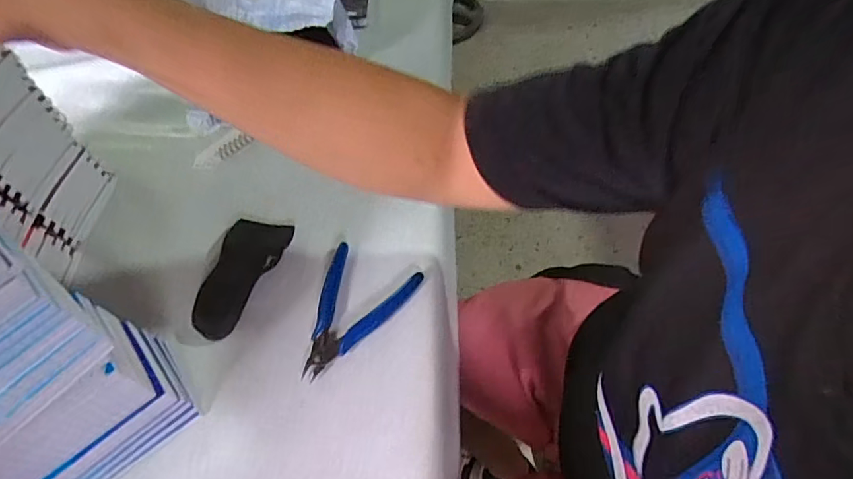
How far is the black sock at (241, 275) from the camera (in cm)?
45.8
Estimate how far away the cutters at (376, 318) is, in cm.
43.4
